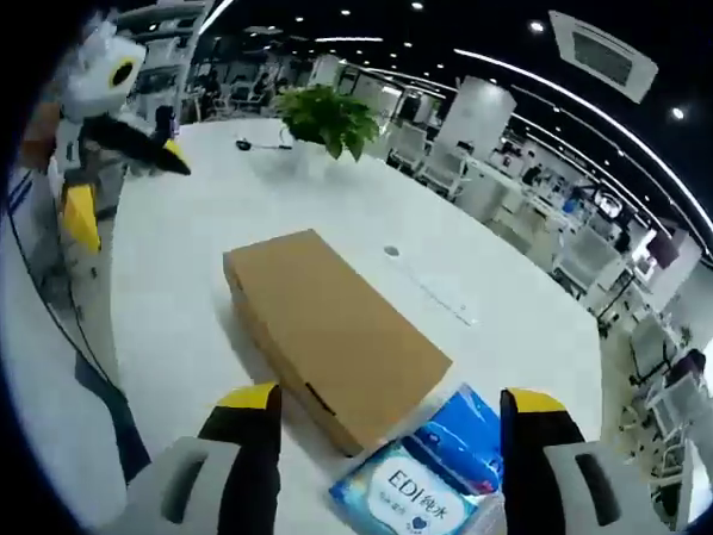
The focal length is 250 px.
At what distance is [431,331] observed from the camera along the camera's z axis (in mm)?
425

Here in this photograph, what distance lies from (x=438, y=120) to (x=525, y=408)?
6258mm

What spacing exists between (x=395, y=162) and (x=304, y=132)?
312.7 cm

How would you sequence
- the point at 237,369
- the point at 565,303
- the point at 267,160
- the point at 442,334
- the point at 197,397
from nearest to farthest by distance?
1. the point at 197,397
2. the point at 237,369
3. the point at 442,334
4. the point at 565,303
5. the point at 267,160

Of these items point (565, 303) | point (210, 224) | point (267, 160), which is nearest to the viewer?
point (210, 224)

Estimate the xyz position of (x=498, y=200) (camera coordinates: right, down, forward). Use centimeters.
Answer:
(202.2, -99.0, 310.9)

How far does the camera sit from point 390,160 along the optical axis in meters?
3.564

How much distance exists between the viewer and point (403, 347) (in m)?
0.270

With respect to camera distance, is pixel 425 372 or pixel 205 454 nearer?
pixel 205 454

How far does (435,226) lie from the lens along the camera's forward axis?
77.8 cm

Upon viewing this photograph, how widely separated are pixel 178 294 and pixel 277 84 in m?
6.716

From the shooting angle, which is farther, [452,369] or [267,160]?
[267,160]

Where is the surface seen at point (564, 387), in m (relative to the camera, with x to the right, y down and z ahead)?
(0.456, 0.268, 0.365)

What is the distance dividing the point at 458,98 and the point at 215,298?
19.549ft

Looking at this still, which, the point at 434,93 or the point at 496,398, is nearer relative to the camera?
the point at 496,398

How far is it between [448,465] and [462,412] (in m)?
0.069

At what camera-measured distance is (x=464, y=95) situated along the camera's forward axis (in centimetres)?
418.2

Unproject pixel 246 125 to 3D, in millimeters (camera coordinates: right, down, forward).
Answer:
(-738, -919, 1332)

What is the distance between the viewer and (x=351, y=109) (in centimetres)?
68.3

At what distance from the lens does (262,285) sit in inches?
11.39

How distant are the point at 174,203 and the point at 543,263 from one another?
3.137 metres

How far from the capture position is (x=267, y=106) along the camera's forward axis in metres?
5.000

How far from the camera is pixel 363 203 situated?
763 mm
